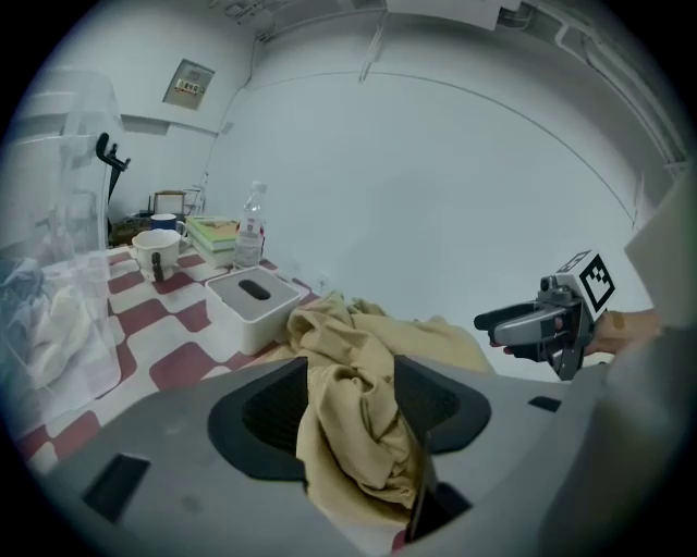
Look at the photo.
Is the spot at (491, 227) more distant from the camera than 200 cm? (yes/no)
no
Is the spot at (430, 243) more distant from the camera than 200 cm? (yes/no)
no
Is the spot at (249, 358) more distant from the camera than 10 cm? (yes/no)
yes
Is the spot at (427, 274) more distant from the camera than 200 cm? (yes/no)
no
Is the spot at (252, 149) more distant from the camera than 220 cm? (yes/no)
no
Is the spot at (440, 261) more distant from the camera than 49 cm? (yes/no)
yes
